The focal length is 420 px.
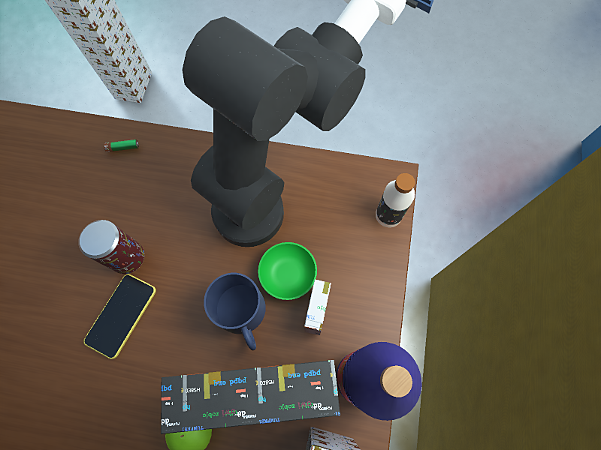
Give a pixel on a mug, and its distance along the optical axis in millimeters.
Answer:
(235,305), 763 millimeters

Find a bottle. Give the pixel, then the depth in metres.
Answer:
(380,380), 0.441 metres

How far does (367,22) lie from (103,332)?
672 mm

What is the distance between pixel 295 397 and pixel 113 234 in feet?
1.37

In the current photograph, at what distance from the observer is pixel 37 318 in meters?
0.77

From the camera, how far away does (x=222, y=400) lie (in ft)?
1.47

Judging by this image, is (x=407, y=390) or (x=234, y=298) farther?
(x=234, y=298)

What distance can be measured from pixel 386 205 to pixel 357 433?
381mm

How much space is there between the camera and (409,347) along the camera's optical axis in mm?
1618

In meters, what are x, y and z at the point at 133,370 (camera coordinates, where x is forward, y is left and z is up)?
(0.733, 0.290, -0.252)

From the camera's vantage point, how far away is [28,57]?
211.4 centimetres

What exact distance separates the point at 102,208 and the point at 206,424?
1.796 feet

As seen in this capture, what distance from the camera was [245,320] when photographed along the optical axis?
75.3 cm

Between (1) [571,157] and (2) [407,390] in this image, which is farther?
(1) [571,157]

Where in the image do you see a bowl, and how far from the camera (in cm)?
[287, 271], 78.2 cm

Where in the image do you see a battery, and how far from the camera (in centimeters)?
(121,145), 86.2 centimeters

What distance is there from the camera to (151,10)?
219.9cm

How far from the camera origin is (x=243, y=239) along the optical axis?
771 mm

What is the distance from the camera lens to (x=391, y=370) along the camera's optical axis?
43.2 centimetres

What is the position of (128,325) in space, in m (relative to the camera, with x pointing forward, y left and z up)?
(0.751, 0.305, -0.178)

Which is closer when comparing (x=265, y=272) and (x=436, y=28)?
(x=265, y=272)
